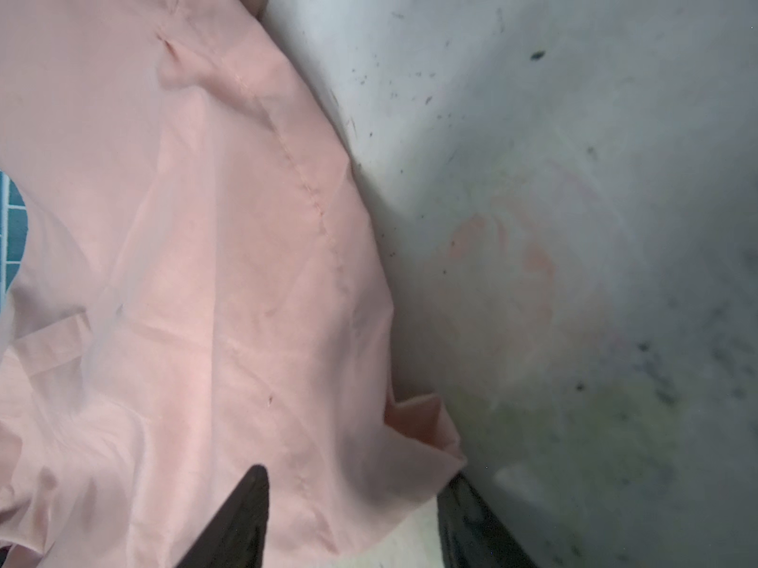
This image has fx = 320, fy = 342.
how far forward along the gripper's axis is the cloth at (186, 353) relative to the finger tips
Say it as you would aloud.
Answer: Three inches
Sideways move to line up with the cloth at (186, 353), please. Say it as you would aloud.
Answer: Left by three inches
